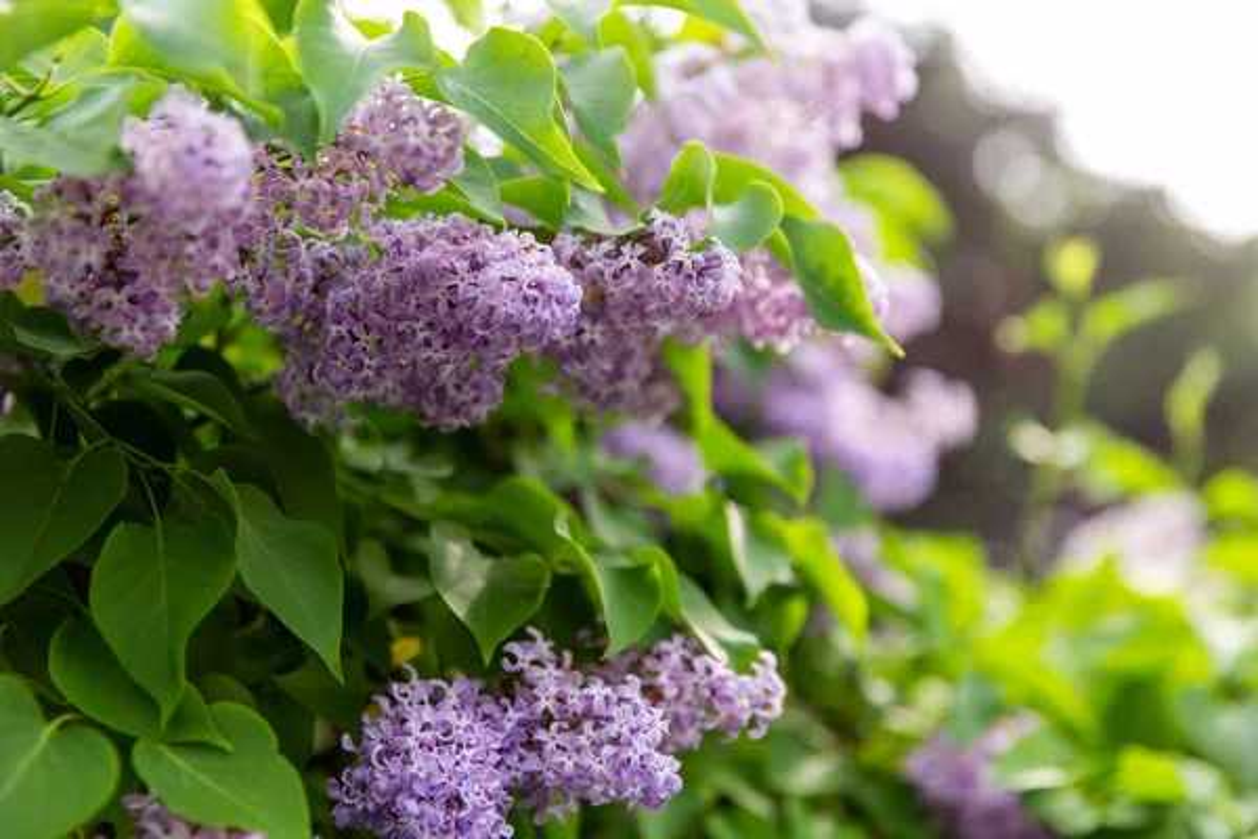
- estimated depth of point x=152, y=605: 0.720m
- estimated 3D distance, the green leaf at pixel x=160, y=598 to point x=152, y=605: 0.004m
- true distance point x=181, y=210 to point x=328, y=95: 0.063m
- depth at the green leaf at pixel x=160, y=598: 0.722m
